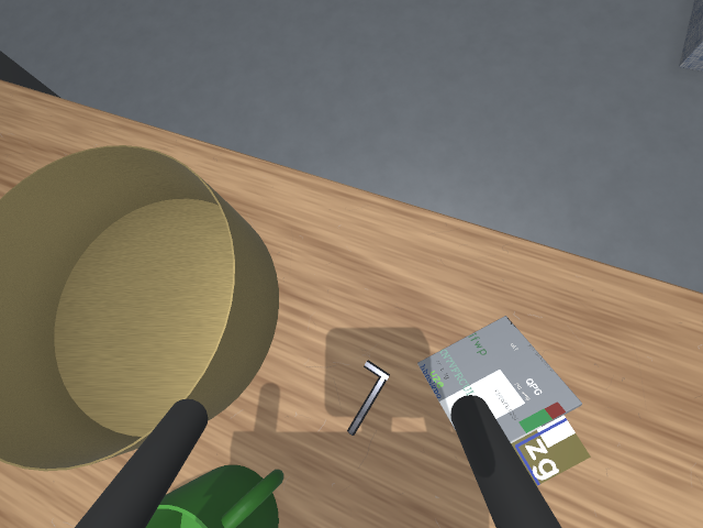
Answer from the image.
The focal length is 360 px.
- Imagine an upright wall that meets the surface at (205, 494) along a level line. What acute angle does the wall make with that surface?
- 1 deg.
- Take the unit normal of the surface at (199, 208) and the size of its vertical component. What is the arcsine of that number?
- 90 deg.
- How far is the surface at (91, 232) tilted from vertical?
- 3 deg.
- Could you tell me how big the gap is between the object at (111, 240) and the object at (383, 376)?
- 81 millimeters.
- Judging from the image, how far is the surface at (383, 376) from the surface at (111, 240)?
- 290 millimeters.
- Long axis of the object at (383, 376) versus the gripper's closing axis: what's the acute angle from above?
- 56 deg.
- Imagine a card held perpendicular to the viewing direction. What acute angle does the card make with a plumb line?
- 73 deg.
